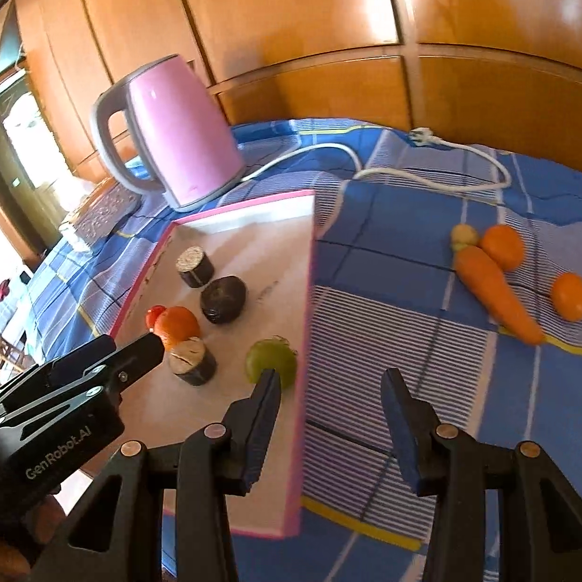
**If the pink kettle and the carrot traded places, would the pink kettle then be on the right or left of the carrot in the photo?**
Right.

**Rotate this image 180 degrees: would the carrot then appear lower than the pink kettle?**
No.

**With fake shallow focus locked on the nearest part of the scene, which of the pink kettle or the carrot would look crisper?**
The carrot.

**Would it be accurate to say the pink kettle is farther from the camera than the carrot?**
Yes.

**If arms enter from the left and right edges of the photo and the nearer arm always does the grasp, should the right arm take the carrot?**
Yes.

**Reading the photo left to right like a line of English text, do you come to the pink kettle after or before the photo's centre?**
Before.

